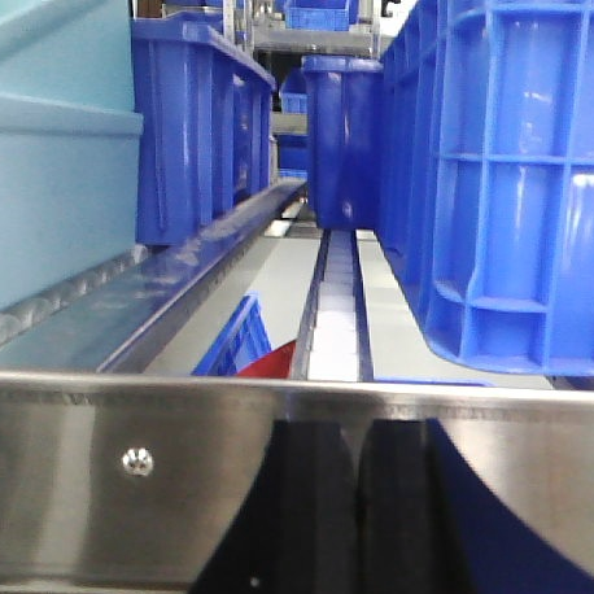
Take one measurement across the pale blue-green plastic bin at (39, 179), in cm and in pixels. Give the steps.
Actual size ≈ 10.0 cm
Edge pixels: (39, 99), (39, 289)
Size in pixels = 289 - 99 = 190 px
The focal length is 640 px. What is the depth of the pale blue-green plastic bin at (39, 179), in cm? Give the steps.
Depth = focal length * actual size / size in pixels = 640 * 10.0 / 190 = 33.7 cm
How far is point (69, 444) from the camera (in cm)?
19.7
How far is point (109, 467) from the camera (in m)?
0.197
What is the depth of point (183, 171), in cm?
51.7
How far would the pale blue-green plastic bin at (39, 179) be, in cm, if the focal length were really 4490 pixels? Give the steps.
Depth = focal length * actual size / size in pixels = 4490 * 10.0 / 190 = 236.3 cm
